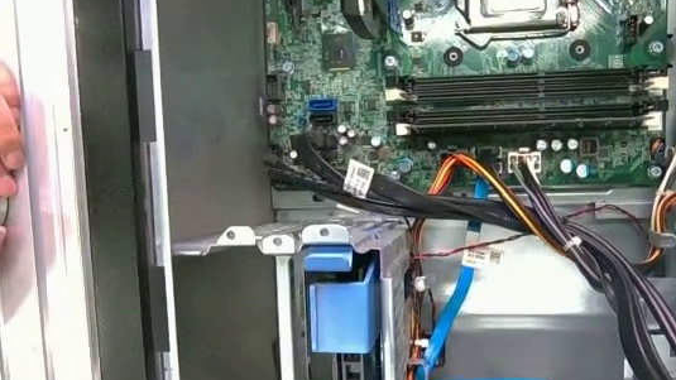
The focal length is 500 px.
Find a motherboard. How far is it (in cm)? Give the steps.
Location: (499, 38)
Endpoints: (267, 51), (666, 51)
Apparent size = 666 - 267 = 399 px
Actual size ≈ 24.3 cm
Depth = focal length × actual size / apparent size = 500 × 24.3 / 399 = 30.5 cm
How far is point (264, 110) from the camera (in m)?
0.317
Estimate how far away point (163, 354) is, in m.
0.183
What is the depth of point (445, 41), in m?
0.308
